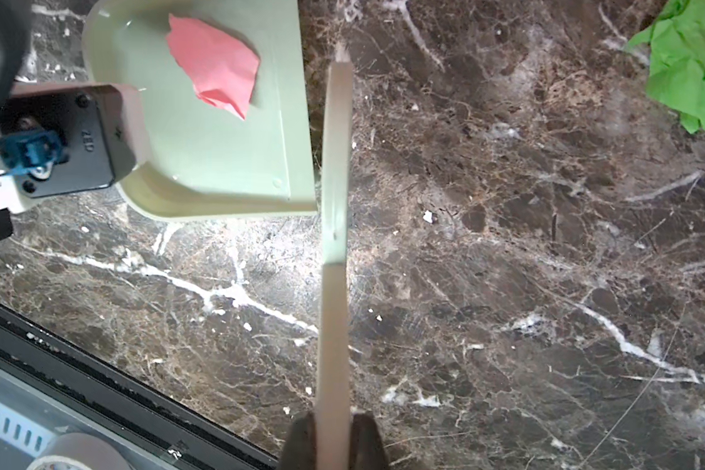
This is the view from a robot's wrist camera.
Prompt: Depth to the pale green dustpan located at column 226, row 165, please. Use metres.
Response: About 0.277 metres from the camera.

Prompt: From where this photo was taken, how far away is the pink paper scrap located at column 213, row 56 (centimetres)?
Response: It's roughly 24.5 centimetres from the lens.

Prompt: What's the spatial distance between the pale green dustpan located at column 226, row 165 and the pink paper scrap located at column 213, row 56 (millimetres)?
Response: I'd say 65 millimetres.

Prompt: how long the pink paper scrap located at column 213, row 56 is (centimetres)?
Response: 5.4 centimetres, roughly.

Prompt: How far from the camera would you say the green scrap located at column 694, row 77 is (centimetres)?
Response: Around 22.2 centimetres.

